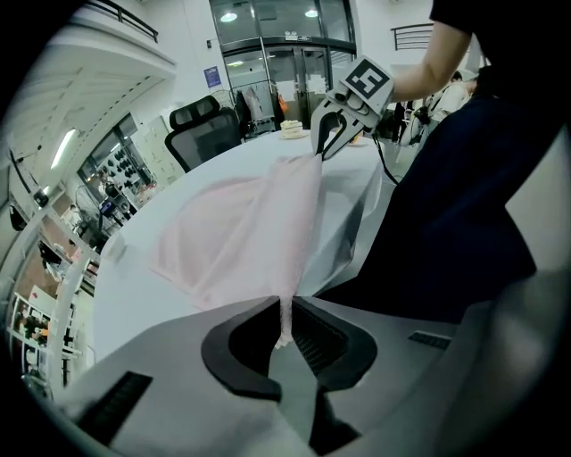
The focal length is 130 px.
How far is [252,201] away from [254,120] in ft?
11.707

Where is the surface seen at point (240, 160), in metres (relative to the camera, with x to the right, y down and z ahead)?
(-0.175, -0.263, 0.473)

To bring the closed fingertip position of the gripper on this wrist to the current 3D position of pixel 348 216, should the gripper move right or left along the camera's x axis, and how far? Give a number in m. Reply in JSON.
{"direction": "right", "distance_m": 0.098}

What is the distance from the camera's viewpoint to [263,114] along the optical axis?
281.3cm

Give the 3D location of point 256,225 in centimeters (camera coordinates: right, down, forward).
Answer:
(-4.4, -0.5, 19.9)

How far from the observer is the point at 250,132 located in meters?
2.984

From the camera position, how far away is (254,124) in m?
2.909

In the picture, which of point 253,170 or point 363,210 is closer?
point 363,210

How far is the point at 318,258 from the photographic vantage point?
176 millimetres

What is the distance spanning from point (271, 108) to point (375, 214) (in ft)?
11.663

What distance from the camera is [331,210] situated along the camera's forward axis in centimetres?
22.8

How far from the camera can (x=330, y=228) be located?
0.202m

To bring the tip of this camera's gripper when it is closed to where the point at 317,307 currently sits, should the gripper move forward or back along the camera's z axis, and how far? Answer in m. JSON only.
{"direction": "back", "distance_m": 0.025}

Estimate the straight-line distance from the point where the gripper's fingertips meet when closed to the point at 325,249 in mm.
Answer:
91

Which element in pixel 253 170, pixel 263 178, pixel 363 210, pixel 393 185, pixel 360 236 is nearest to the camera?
pixel 363 210

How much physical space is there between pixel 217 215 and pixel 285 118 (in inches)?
156.58

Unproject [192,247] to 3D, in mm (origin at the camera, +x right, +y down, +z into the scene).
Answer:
(-162, 33, 205)

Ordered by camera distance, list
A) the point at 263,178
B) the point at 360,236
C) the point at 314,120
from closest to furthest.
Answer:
the point at 314,120
the point at 263,178
the point at 360,236

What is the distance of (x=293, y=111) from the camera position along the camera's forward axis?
292.5 centimetres

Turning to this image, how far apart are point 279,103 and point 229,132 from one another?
2.869 meters

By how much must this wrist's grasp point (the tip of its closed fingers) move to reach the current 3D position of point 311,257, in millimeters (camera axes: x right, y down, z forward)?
(26, -15, 65)

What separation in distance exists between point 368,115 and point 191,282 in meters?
0.389

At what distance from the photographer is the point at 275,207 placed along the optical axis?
214mm

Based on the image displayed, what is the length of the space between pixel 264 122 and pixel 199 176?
370.4cm

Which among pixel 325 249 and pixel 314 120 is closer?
pixel 325 249

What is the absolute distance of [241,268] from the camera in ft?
0.516

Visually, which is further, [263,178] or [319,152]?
[263,178]
